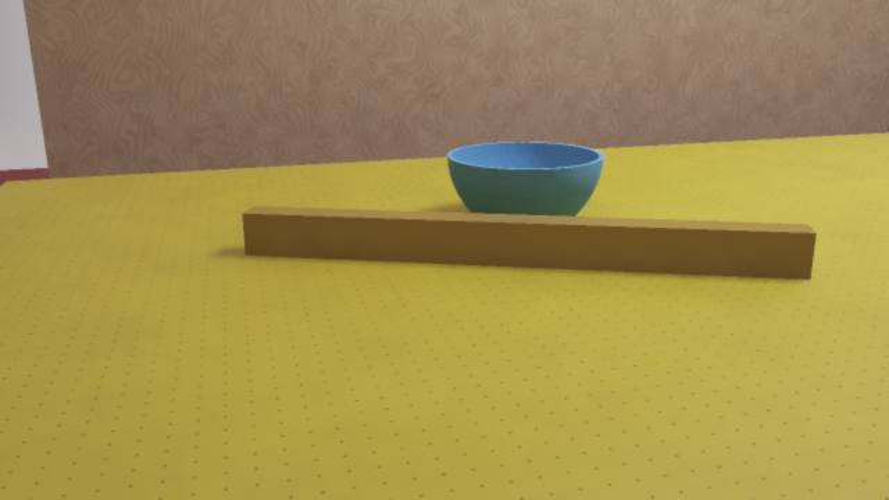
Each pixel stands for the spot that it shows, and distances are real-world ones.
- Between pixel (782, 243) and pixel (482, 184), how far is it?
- 15.9 centimeters
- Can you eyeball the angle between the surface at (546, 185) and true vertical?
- 12°
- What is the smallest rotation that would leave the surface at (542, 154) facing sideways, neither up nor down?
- 9°
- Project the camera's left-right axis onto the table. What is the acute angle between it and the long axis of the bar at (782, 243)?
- 10°
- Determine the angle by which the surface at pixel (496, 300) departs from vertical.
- 90°
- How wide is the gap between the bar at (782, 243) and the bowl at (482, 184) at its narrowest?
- 3.1 centimeters
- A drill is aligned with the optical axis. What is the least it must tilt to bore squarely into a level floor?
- 73°
